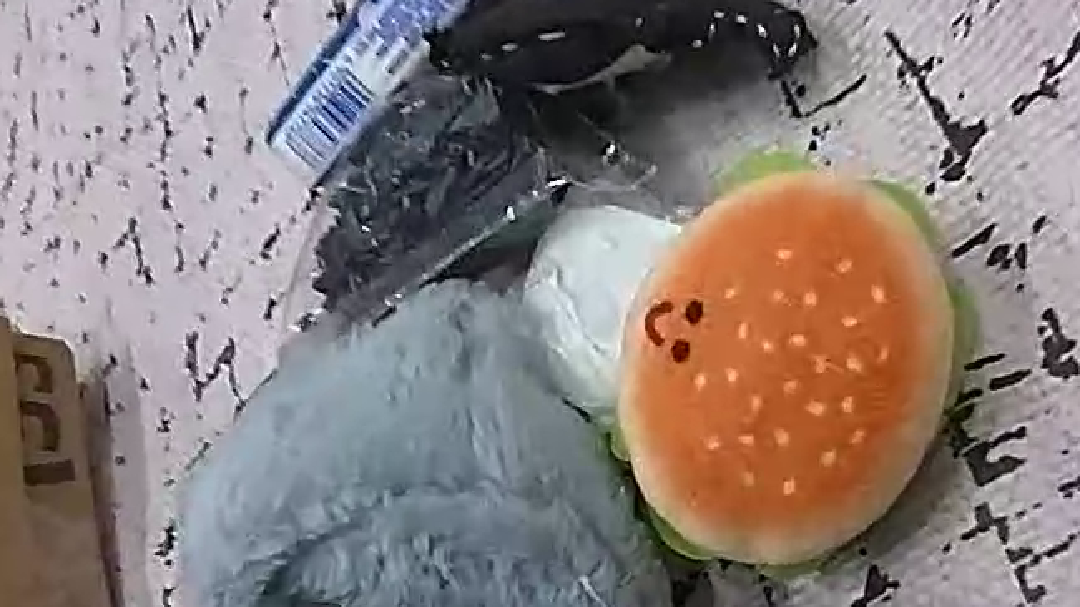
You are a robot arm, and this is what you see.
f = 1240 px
(1) Turning the picture 90 degrees clockwise into portrait, which half would hold the burger plush, the top or bottom?
Solution: bottom
(2) If the left half of the photo were blacked out, could you still see the burger plush?
Solution: yes
